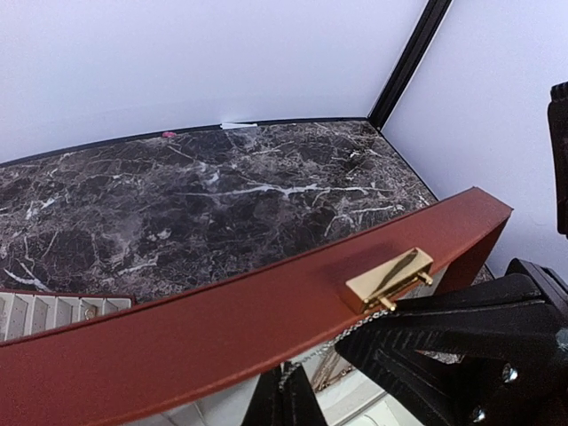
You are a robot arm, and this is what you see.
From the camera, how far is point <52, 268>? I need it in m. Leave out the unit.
0.255
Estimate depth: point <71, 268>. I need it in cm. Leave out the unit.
26.3
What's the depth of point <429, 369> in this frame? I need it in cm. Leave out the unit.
10.3
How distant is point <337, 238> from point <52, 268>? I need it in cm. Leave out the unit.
33.8
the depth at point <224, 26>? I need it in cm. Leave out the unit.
35.7
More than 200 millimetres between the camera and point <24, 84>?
yes
